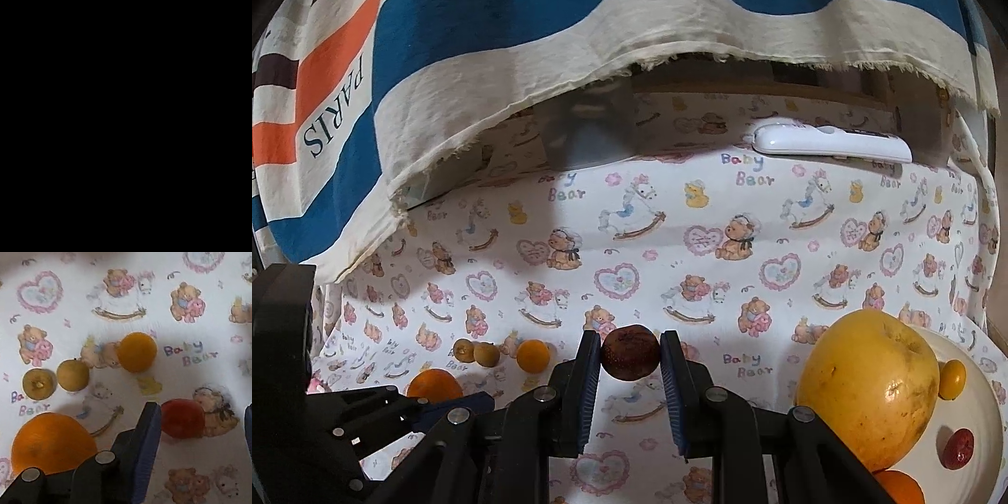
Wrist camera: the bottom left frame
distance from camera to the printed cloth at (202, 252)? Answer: Approx. 17.4 cm.
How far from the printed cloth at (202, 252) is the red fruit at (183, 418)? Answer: Approx. 12.7 cm.
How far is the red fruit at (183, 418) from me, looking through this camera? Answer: Approx. 13.7 cm.
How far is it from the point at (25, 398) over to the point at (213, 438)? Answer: Approx. 14.0 cm.
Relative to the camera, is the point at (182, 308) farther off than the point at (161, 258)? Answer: Yes.
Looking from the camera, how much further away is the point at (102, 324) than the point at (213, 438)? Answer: Approx. 5.9 cm.
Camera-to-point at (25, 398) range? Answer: Approx. 19.2 cm.
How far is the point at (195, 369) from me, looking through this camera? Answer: Approx. 17.7 cm.
